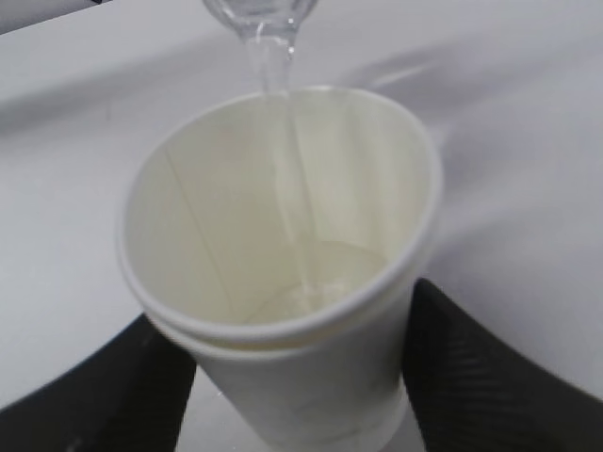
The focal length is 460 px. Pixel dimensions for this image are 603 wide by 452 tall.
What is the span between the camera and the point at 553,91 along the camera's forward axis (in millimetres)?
272

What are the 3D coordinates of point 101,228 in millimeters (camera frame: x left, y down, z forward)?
(111, 11, 256)

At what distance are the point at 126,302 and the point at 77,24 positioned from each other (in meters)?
0.468

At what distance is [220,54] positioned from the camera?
0.406m

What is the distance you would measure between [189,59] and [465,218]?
0.297 m

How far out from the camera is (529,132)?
24.8cm

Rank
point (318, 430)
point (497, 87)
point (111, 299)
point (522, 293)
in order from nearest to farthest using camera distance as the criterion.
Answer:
point (318, 430) → point (522, 293) → point (111, 299) → point (497, 87)

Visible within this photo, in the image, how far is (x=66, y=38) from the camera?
51.9 cm

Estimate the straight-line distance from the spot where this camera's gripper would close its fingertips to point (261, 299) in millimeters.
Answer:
45

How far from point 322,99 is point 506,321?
4.29 inches

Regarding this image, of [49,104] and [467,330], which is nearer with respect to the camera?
[467,330]

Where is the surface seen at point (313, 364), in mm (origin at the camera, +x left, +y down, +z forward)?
(-2, 29, 86)

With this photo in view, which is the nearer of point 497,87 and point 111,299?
point 111,299

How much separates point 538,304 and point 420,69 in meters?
0.197

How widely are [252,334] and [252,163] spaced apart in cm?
6.7

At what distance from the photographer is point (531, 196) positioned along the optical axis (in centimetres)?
21.4

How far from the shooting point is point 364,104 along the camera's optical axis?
118mm

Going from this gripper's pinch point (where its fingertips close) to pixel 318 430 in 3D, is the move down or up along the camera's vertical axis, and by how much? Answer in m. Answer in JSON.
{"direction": "down", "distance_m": 0.030}

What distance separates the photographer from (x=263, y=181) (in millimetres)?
140

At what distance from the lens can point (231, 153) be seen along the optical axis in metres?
0.130

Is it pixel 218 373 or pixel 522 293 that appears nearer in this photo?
pixel 218 373

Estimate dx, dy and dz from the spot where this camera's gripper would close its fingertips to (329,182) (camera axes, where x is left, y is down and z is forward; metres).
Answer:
(-0.009, -0.034, 0.019)

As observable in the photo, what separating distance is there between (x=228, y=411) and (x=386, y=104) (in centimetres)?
11.9

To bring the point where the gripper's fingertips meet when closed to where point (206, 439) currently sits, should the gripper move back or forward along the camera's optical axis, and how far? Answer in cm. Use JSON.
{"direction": "forward", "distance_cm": 3.7}

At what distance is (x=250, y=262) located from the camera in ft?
0.499

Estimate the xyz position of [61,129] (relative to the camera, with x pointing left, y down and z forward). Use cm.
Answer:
(18.4, -6.1, 35.4)

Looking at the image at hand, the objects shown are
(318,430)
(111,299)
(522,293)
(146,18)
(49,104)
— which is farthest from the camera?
(146,18)
